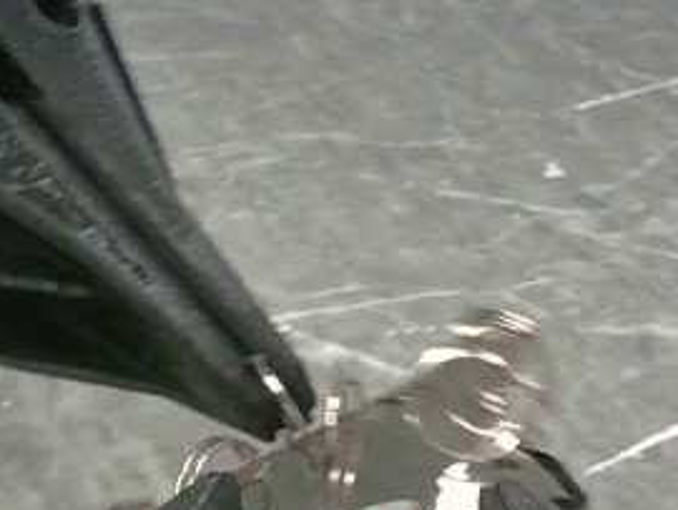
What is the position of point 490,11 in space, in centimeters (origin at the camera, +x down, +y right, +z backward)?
(-16.5, 10.4, -69.2)

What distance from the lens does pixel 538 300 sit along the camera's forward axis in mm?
489

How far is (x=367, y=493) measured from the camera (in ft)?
0.58

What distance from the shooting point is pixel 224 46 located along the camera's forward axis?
665 millimetres

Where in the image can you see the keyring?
(430, 408)

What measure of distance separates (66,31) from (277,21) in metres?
0.52

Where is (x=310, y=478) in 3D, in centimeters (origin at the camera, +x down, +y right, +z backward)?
(3.9, -0.5, -17.2)

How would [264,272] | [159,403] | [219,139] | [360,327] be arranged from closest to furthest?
[159,403] < [360,327] < [264,272] < [219,139]

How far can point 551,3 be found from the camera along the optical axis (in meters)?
0.70

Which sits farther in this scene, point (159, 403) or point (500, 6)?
point (500, 6)

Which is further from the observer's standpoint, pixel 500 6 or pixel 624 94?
pixel 500 6

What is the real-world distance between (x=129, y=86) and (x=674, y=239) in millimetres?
384

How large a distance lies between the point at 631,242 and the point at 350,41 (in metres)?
0.25

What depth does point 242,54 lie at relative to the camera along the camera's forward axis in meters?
0.66

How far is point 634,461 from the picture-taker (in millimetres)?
416

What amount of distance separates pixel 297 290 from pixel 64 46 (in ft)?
1.08

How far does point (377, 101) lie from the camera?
61.6cm

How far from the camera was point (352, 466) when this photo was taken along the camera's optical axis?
6.90 inches
